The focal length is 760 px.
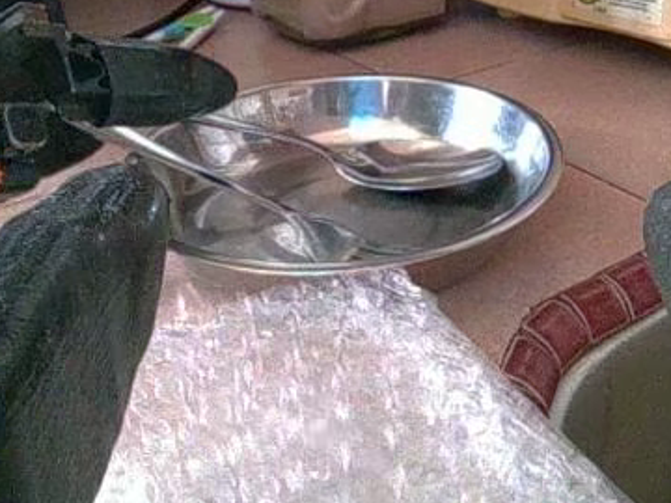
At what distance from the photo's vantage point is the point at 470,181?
294mm

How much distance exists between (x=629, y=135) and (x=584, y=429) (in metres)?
0.155

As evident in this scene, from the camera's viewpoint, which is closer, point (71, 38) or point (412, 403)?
point (412, 403)

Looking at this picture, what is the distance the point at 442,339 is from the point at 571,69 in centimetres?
27.3

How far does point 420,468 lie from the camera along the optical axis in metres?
0.154

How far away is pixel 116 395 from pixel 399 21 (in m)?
0.415

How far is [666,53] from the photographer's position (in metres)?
0.406

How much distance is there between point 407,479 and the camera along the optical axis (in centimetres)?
15.3

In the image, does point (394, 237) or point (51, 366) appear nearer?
point (51, 366)

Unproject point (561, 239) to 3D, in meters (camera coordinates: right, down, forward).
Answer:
(0.083, -0.005, 0.267)

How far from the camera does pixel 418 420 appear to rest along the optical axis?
0.163m

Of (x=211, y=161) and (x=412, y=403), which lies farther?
(x=211, y=161)

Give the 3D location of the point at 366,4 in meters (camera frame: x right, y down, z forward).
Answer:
(0.019, -0.153, 0.443)

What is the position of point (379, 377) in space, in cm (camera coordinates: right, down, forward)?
(1.0, 2.8, 17.3)

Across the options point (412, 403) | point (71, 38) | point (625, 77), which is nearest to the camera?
point (412, 403)

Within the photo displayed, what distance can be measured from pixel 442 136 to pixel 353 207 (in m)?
0.052

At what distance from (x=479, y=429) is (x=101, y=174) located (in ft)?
0.334

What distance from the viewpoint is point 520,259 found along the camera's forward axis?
0.258m

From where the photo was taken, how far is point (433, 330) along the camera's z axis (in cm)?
18.3

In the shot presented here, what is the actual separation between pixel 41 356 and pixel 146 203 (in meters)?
0.030

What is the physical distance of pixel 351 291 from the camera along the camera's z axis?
194 millimetres

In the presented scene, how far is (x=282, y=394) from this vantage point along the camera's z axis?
6.82 inches

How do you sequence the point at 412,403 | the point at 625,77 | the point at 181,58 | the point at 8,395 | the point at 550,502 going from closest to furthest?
the point at 8,395 → the point at 550,502 → the point at 412,403 → the point at 181,58 → the point at 625,77
